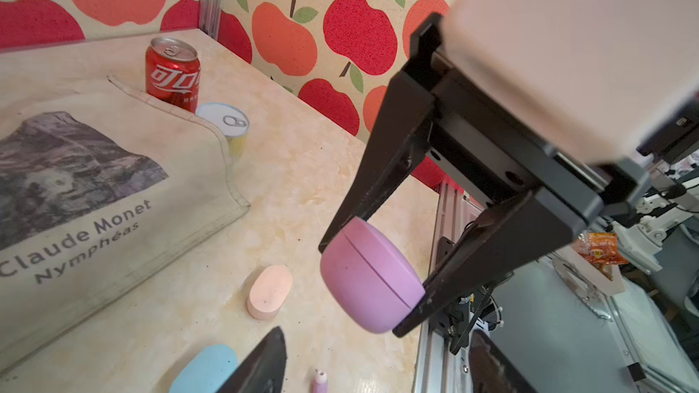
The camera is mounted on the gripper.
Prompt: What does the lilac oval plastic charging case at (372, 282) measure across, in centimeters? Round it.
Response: It measures about 4 cm.

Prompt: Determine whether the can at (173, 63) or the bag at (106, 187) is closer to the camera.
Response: the bag

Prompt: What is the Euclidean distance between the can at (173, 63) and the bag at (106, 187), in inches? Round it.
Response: Estimated: 8 in.

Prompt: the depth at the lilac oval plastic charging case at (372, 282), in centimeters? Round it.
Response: Approximately 10 cm.

